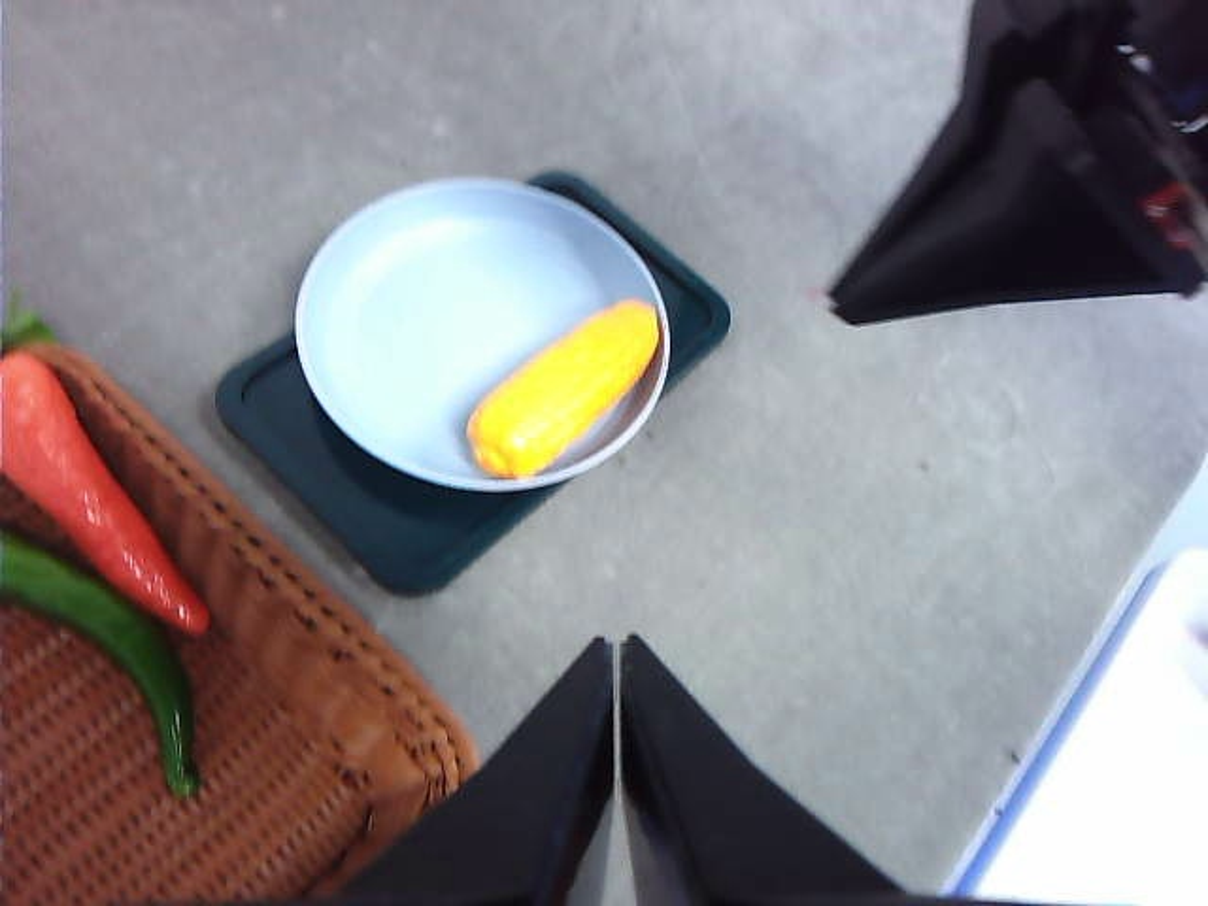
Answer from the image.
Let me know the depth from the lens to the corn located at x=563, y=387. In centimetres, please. The distance between the lens and the corn located at x=563, y=387 is 45.8 centimetres.
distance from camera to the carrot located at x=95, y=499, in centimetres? The carrot located at x=95, y=499 has a depth from the camera of 37.8 centimetres.
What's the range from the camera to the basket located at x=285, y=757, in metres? The depth of the basket located at x=285, y=757 is 0.377 metres.
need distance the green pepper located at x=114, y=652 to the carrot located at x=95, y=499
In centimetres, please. The green pepper located at x=114, y=652 and the carrot located at x=95, y=499 are 6.7 centimetres apart.
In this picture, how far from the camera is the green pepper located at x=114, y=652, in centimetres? Along the camera's viewing axis, the green pepper located at x=114, y=652 is 36.6 centimetres out.
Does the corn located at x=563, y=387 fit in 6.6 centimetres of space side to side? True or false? true
